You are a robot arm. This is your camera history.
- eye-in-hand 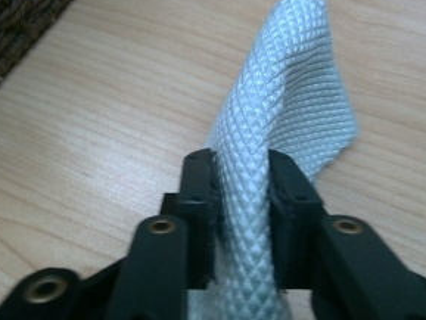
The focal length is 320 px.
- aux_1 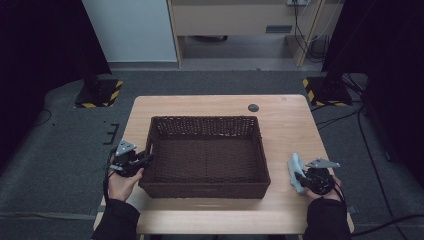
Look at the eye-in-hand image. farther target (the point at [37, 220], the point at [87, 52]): The point at [87, 52]
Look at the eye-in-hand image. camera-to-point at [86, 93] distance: 15.7 cm
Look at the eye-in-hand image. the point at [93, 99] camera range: 15.6 cm
